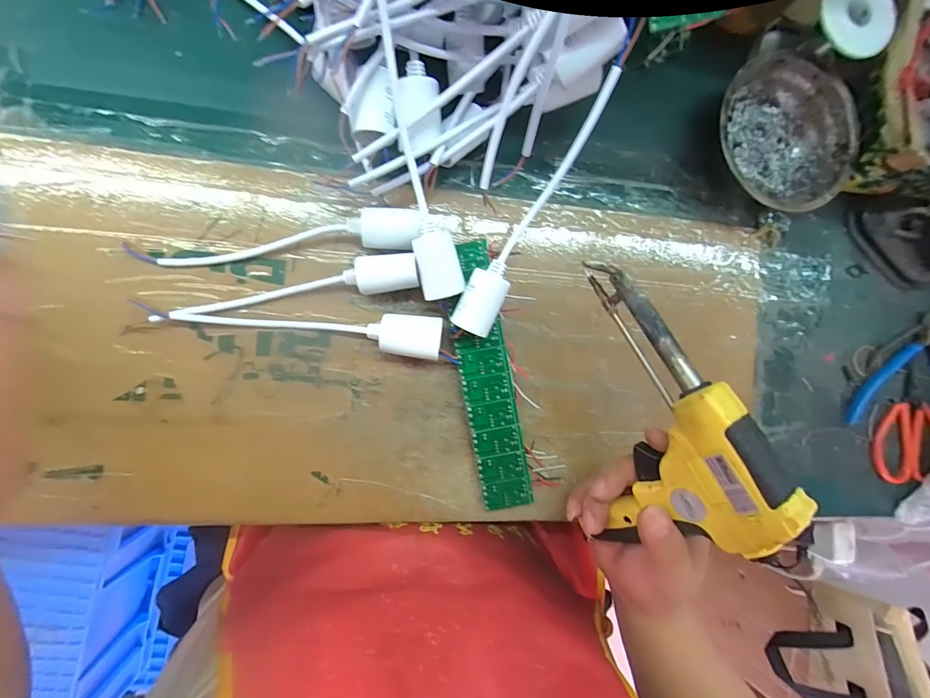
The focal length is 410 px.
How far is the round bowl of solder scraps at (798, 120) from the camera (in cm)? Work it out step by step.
Edge pixels: (788, 49), (788, 213)
Physical size ≈ 14.1 cm
Size in pixels = 213 - 49 = 164 px
Distance from the camera = focal length · physical size / size in pixels = 410 · 14.1 / 164 = 35.2 cm
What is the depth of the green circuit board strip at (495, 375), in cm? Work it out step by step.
Edge pixels: (461, 244), (509, 509)
Physical size ≈ 20.7 cm
Size in pixels = √((509 - 461)² + (509 - 244)²) = 269 px
Distance from the camera = focal length · physical size / size in pixels = 410 · 20.7 / 269 = 31.6 cm
